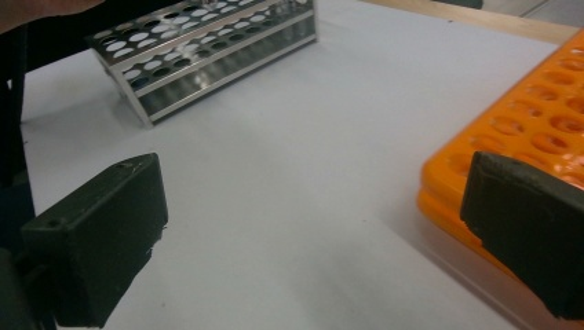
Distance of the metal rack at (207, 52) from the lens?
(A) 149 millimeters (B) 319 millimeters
(B)
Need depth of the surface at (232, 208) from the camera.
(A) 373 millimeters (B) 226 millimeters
(B)
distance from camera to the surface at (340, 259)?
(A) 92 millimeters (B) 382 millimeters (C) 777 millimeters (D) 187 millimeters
(D)
